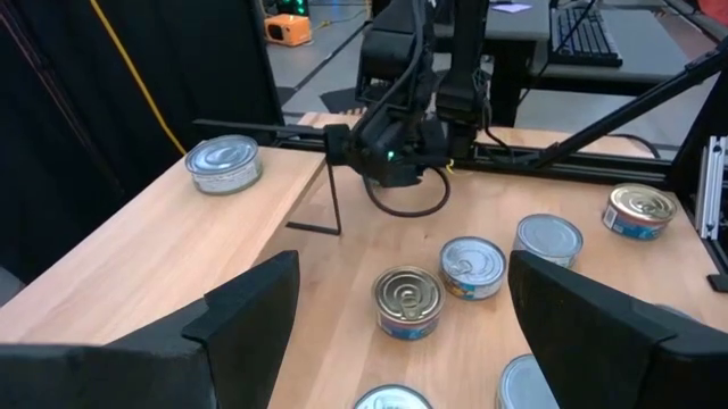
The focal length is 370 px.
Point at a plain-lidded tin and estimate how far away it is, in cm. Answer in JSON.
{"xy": [223, 163], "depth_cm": 41.4}
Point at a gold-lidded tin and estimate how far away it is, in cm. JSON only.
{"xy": [407, 290], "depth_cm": 44.3}
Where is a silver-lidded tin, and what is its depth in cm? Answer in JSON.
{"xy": [547, 236], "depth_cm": 51.6}
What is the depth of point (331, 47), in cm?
413.2
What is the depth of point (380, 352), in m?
0.428
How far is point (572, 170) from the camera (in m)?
0.658
